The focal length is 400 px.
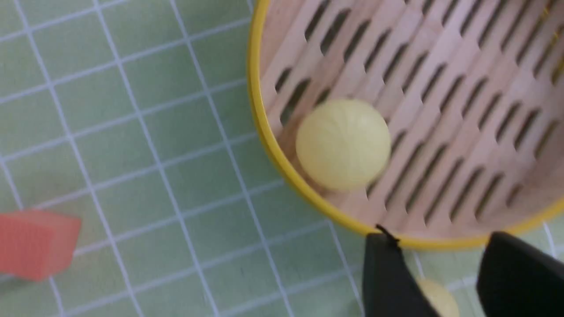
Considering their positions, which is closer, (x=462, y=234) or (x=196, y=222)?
(x=462, y=234)

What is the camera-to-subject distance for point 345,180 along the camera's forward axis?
0.212 m

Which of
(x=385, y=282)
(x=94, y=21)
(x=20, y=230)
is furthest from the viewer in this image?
(x=94, y=21)

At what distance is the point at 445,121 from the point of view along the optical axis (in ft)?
0.803

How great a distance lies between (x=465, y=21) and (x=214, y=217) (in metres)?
0.201

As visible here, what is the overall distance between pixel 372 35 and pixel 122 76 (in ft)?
0.526

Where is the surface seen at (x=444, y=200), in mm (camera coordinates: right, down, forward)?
(99, 23, 247)

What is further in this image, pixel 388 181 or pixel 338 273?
pixel 338 273

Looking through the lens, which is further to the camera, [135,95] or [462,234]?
[135,95]

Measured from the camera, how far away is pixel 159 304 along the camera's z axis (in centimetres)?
26.8

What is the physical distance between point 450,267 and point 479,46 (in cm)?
14.7

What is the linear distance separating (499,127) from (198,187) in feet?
0.655

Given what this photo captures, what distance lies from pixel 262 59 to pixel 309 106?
39 mm

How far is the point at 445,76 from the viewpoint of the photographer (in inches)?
9.55

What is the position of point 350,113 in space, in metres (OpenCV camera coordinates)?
(0.035, -0.026, 0.211)

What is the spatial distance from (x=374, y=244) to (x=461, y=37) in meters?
0.187

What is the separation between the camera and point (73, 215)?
0.864ft

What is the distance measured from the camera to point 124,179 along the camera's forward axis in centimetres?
26.3

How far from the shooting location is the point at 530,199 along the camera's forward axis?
24.2 centimetres

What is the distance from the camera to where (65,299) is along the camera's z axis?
266mm

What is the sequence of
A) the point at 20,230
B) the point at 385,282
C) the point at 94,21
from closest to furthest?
the point at 385,282
the point at 20,230
the point at 94,21

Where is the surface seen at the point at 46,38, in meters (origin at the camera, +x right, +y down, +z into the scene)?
(-0.153, -0.081, 0.257)

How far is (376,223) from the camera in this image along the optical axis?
0.796 feet
